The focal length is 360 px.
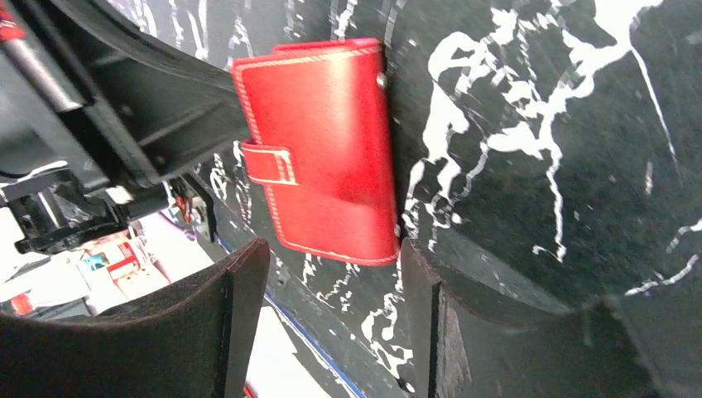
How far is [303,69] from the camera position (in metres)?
0.149

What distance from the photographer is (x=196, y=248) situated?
491 millimetres

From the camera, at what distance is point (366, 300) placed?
0.782 ft

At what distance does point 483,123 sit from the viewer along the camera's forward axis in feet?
0.440

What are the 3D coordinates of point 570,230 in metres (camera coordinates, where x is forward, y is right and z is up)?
(0.126, 0.078, -0.010)

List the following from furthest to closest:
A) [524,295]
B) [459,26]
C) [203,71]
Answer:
[203,71]
[524,295]
[459,26]

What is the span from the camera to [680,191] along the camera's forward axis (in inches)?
3.96

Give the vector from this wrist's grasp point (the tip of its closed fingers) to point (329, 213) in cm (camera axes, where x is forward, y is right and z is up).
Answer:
(3.2, -0.4, 1.2)

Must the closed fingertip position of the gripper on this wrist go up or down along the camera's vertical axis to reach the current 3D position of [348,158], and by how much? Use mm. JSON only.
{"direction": "up", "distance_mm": 37}

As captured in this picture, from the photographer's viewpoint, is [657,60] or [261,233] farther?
[261,233]

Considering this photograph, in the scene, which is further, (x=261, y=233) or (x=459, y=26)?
(x=261, y=233)

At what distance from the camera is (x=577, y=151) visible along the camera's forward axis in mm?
115

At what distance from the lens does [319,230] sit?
19.1 cm

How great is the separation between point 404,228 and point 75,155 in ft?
0.502

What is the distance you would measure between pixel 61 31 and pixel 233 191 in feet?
0.632

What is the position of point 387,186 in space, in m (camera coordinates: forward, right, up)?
(0.168, 0.016, 0.008)

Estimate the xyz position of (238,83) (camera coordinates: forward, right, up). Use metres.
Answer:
(0.171, -0.054, 0.057)

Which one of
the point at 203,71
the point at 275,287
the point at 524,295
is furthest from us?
the point at 275,287

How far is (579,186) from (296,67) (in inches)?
4.55

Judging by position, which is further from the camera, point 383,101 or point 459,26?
point 383,101

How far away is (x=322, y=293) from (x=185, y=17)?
0.762 ft

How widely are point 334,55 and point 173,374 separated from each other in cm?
11.9

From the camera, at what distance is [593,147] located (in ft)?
0.366

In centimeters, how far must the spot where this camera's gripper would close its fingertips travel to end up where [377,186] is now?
3.6

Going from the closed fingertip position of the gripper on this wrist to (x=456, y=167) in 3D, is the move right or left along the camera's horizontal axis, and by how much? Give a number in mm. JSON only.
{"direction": "right", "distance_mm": 52}

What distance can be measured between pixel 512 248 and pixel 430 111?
0.065 metres

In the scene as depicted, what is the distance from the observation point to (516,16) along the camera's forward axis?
0.113 m
